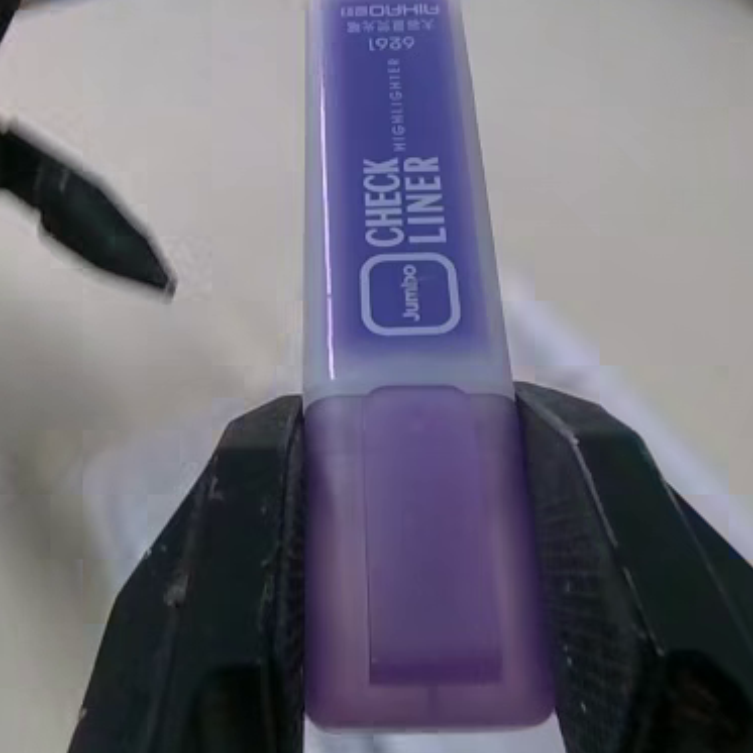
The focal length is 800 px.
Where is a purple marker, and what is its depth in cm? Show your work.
Location: (404, 356)
Edges: (305, 348), (507, 346)
Span in pixels = sqrt((507 - 305)**2 + (348 - 346)**2) = 202 px
Actual span ~ 2.4 cm
Depth = focal length * actual span / span in pixels = 800 * 2.4 / 202 = 9.5 cm
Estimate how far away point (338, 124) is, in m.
0.11
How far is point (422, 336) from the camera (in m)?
0.09
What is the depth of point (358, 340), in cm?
9.4
